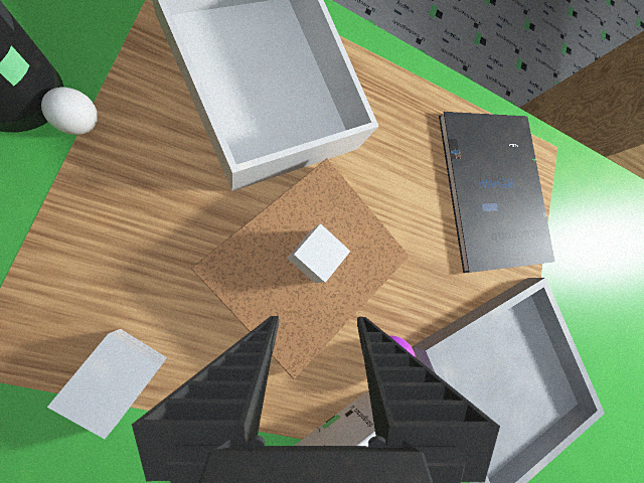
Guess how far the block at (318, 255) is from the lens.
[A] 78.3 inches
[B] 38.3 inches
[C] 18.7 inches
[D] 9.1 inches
D
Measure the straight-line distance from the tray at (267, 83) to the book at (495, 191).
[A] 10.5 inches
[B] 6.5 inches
A
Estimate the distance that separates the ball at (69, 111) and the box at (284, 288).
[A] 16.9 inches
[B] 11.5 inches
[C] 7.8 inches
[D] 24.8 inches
C
